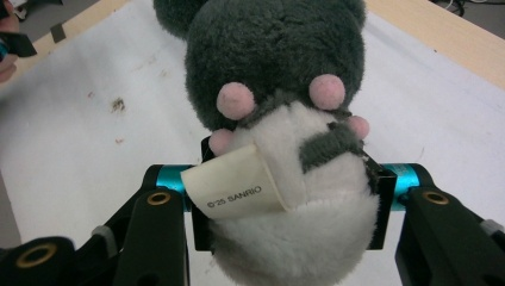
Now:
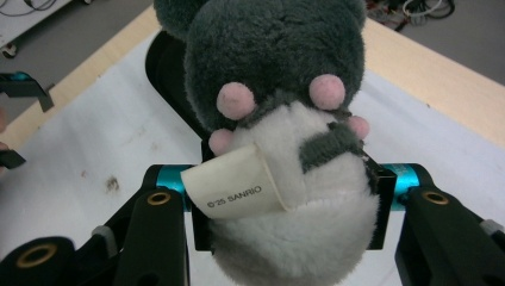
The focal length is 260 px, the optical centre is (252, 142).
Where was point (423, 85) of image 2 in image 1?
[431, 36]
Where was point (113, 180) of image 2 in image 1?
[120, 101]
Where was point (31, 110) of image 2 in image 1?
[43, 39]
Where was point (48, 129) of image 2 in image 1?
[58, 54]
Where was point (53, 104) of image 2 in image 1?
[64, 36]
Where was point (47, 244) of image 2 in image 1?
on the gripper
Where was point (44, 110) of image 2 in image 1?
[56, 41]
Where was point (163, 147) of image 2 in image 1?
[172, 74]
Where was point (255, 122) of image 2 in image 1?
moved
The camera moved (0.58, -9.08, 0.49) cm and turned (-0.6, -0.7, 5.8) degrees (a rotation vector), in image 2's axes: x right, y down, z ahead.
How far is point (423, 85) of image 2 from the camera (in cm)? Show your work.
In image 1: (431, 36)
Lens distortion: small
With the camera's turn undone = (431, 36) rotated by (0.6, 0.7, -5.8) degrees = (425, 14)
Shift in y = 14 - 85 = -71 px
Pixels from centre = 14 - 142 = -128 px
Depth = (focal length · move down - pixels from centre · move ahead) / shift = (260 · (-9.08) - (-128) · 0.49) / (-71) = (-2360.8 - (-62.72)) / (-71) = -2298.08 / (-71) = 32.4 cm
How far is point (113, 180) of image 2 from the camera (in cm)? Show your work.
In image 1: (120, 101)
Lens distortion: small
With the camera's turn undone = (120, 101) rotated by (0.6, 0.7, -5.8) degrees = (120, 112)
Shift in y = 112 - 180 = -68 px
Pixels from centre = 112 - 142 = -30 px
Depth = (focal length · move down - pixels from centre · move ahead) / shift = (260 · (-9.08) - (-30) · 0.49) / (-68) = (-2360.8 - (-14.7)) / (-68) = -2346.1 / (-68) = 34.5 cm
